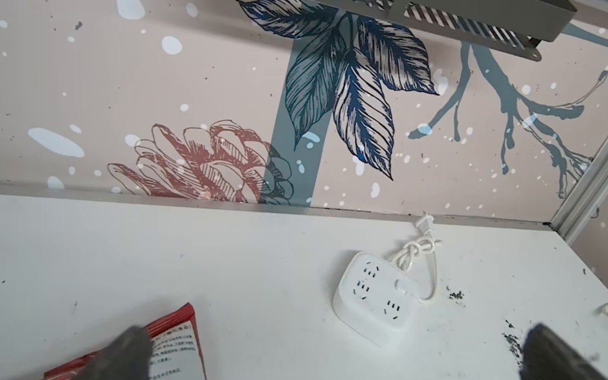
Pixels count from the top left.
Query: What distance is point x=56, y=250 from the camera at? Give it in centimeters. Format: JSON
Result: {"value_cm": 46.9}
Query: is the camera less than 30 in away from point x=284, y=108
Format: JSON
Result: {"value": true}
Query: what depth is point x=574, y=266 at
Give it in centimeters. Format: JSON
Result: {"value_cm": 68.8}
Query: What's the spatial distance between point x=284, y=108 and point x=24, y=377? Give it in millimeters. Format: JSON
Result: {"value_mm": 381}
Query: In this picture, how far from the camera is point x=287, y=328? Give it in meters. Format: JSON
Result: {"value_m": 0.467}
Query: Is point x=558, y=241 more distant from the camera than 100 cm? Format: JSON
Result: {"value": false}
